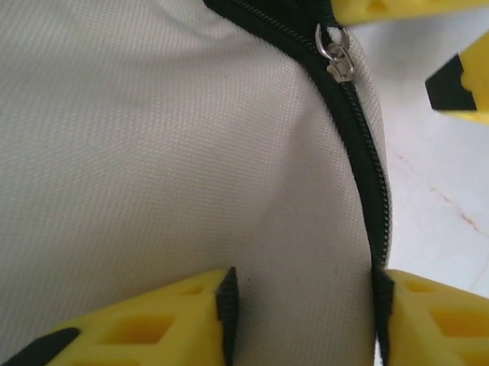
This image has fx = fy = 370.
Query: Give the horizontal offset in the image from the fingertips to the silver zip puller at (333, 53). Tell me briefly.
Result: Maybe 0.8 cm to the right.
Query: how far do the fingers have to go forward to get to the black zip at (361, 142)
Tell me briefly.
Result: Close to 2.2 cm.
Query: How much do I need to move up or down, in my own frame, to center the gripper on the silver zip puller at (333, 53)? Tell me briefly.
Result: 5.2 cm up in the wrist view.
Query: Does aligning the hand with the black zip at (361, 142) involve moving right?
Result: Yes
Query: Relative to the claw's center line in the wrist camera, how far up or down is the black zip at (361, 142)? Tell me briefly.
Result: Just 3.1 cm up.
